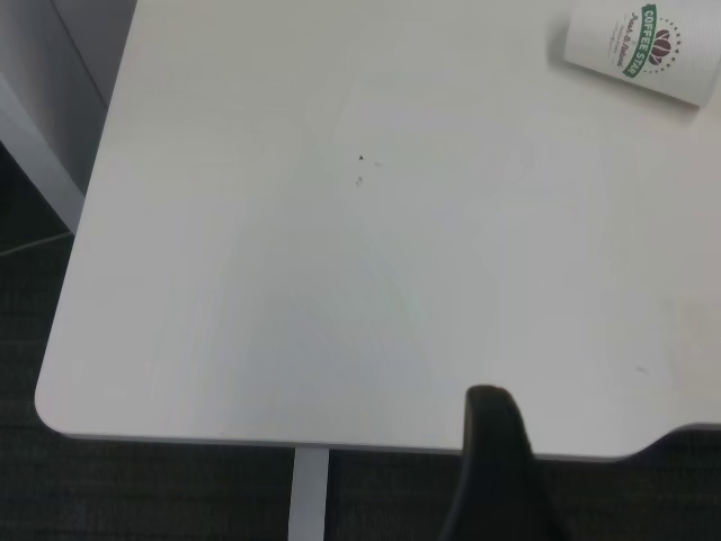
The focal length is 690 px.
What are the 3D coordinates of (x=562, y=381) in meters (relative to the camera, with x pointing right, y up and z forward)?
(0.136, -0.072, 0.486)

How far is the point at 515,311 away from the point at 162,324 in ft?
0.854

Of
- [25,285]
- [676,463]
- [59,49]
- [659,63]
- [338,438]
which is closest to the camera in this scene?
[338,438]

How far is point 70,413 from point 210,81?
305 millimetres

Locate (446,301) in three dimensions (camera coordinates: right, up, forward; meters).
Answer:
(0.059, -0.017, 0.514)

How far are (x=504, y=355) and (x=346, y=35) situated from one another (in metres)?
0.332

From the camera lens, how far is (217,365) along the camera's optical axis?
0.496 m

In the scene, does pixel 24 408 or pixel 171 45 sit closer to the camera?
pixel 171 45

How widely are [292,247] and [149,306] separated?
0.378 ft

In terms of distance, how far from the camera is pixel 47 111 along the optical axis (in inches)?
23.21

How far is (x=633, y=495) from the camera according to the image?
116.7 cm

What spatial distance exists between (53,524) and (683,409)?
3.545 feet

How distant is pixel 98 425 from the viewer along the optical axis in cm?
47.9

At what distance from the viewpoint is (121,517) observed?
3.884 ft

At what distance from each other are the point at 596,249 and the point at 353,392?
0.712ft

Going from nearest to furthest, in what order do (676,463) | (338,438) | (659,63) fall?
1. (338,438)
2. (659,63)
3. (676,463)

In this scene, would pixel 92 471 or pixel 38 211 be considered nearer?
pixel 92 471

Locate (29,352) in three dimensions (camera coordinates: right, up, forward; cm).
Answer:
(-64.7, -14.1, 133.4)

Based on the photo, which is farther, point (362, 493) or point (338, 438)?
point (362, 493)

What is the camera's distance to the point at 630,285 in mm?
517

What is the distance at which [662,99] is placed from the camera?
0.594 meters

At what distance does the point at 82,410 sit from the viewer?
1.588 ft

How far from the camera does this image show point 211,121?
0.593 meters
